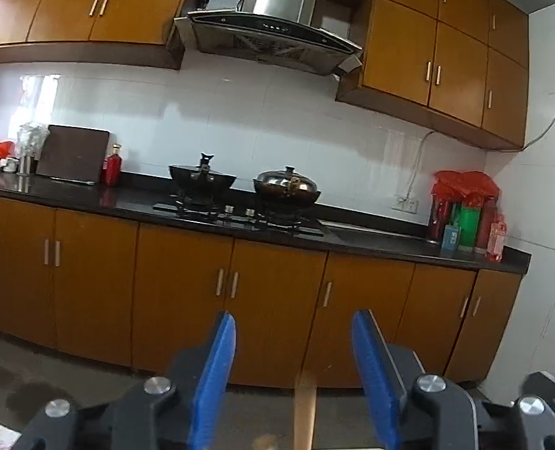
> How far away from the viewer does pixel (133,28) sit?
1.282 m.
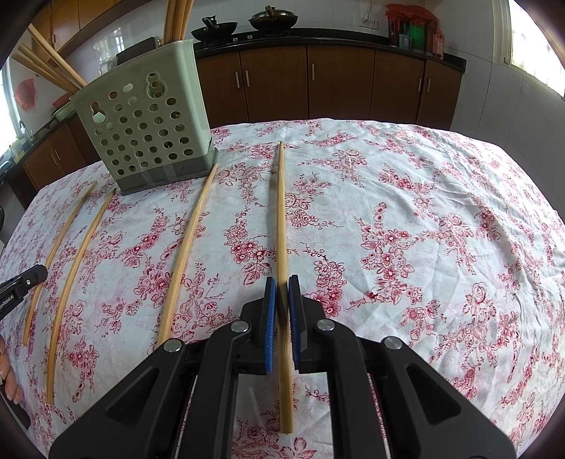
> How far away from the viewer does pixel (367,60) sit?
0.915 m.
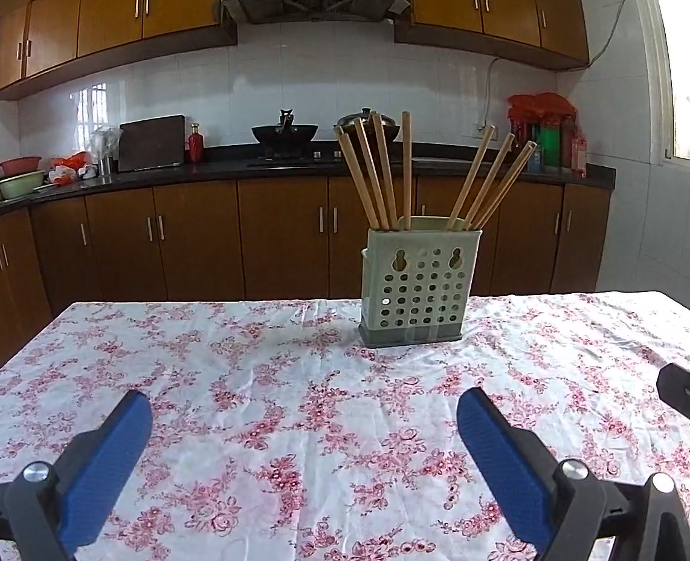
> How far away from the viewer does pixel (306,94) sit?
1.830 m.
